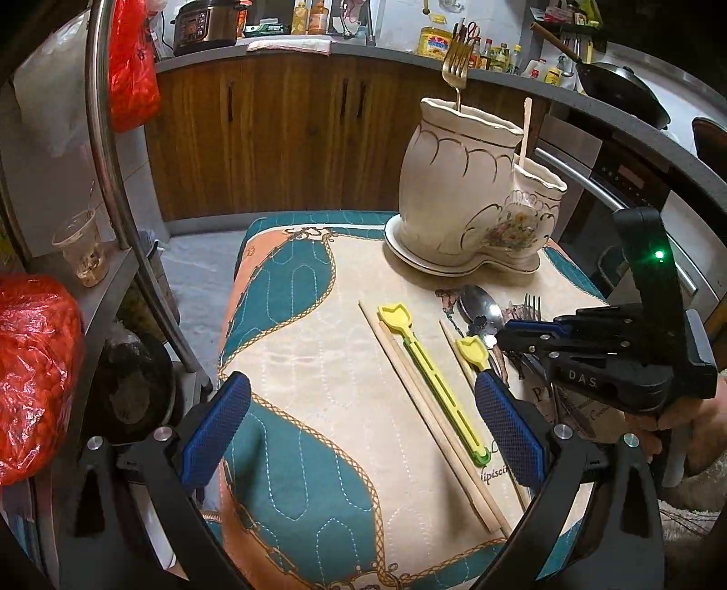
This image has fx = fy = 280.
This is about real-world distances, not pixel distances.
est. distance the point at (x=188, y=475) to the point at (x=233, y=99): 106.2 cm.
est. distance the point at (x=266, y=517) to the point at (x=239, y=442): 4.6 cm.
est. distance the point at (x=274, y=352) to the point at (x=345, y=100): 96.5 cm.
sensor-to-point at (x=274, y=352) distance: 17.8 cm.
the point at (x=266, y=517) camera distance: 10.4 cm.
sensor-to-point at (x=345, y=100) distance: 80.6 cm.
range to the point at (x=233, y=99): 71.2 cm.
